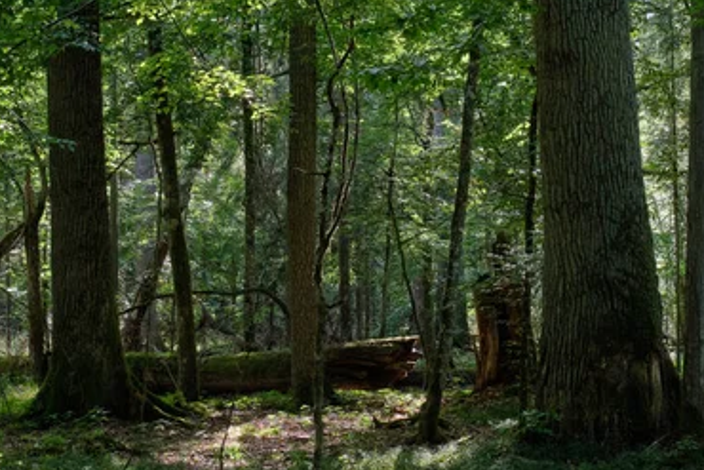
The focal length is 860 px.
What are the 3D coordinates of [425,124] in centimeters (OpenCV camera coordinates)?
(225, -337, 2617)

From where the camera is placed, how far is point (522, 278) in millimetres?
11310

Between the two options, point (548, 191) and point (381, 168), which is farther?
point (381, 168)

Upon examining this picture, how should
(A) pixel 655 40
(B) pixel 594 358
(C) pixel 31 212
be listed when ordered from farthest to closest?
(A) pixel 655 40 → (C) pixel 31 212 → (B) pixel 594 358

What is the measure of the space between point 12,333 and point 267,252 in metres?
10.8

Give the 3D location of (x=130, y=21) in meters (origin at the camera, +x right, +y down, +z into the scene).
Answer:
(-2.90, -2.81, 11.68)

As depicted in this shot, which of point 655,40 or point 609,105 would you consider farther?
point 655,40

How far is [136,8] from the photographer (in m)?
10.2

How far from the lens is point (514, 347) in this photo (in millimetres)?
12705

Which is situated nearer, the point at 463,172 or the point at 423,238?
the point at 463,172

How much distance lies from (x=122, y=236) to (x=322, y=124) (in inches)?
307

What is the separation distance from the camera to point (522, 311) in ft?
37.9

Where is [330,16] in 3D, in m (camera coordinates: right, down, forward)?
(-0.22, -2.26, 8.94)

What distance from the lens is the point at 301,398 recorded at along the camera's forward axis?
42.9 feet

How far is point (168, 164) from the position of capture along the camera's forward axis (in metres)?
12.6

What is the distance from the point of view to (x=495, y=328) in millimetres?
12879

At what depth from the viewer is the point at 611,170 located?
843 centimetres

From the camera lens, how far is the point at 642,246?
838cm

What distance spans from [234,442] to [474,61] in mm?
5266

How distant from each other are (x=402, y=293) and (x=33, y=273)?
48.1ft

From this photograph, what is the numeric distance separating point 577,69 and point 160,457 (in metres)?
5.89

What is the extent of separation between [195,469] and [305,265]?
4.91m

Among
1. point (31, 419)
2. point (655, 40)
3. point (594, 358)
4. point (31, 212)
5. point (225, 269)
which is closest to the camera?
point (594, 358)
